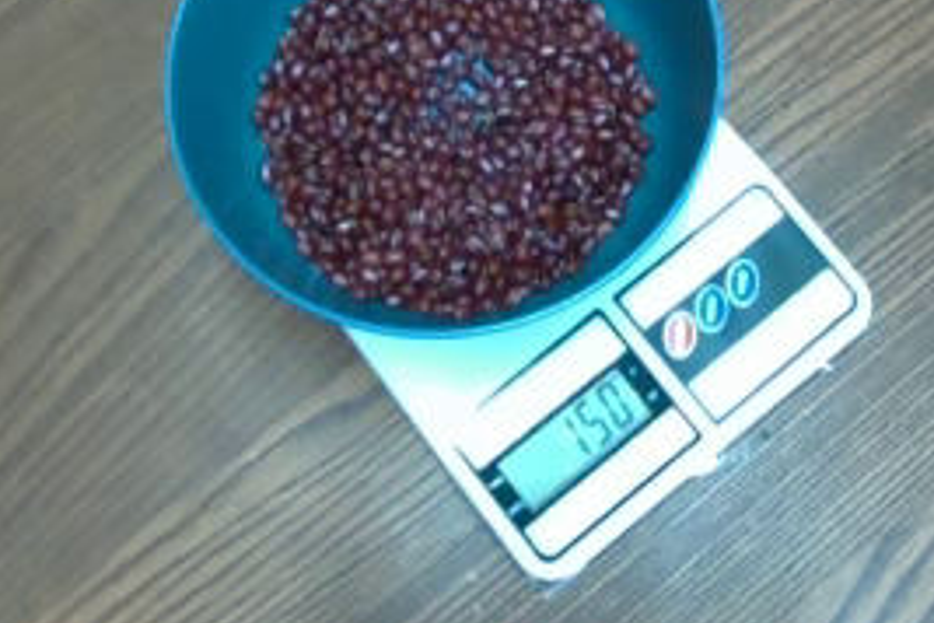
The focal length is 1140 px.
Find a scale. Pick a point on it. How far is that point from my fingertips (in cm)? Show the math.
Where the fingertips would meet: at (486, 563), depth: about 9.5 cm
Scale: at (582, 407), depth: about 38.8 cm
Ahead = object depth - fingertip depth = 38.8 - 9.5 = 29.3 cm
Right of the fingertips: about 3.0 cm
Down from the fingertips: about 5.0 cm
Distance = sqrt(ahead^2 + right^2 + down^2) = sqrt(29.3^2 + 3.0^2 + 5.0^2) = 29.9 cm
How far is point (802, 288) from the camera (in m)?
0.396
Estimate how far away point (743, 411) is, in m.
0.387
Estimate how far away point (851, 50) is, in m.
0.442
